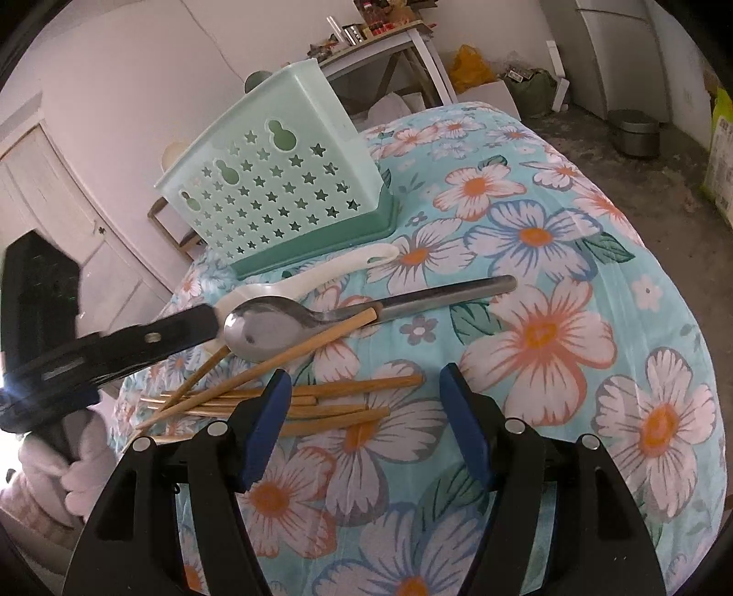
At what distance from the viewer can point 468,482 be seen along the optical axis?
7.8 centimetres

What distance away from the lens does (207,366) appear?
0.18 metres

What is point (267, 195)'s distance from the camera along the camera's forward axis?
0.20m

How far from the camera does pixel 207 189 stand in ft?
0.65

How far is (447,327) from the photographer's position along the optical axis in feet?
0.41

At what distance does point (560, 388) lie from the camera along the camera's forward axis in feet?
0.27

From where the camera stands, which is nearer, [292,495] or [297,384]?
[292,495]

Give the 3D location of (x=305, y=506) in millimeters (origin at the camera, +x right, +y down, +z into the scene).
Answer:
(-25, 88, 97)

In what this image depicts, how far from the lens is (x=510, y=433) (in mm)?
68

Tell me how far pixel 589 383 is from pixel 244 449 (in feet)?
0.39

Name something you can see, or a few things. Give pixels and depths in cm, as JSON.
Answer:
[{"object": "chopsticks", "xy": [328, 410], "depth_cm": 12.5}, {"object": "floral tablecloth", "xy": [572, 321], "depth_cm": 9.4}]

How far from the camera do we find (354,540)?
79 mm

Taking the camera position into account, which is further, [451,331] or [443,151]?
[443,151]

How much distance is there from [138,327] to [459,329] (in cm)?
15.7

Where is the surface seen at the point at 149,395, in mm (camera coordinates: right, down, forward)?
(-228, 99, 224)

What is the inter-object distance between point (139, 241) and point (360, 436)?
192.4 centimetres

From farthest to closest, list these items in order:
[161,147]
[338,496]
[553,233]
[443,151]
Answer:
[161,147] > [443,151] > [553,233] > [338,496]

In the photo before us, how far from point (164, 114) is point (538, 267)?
236.5 centimetres
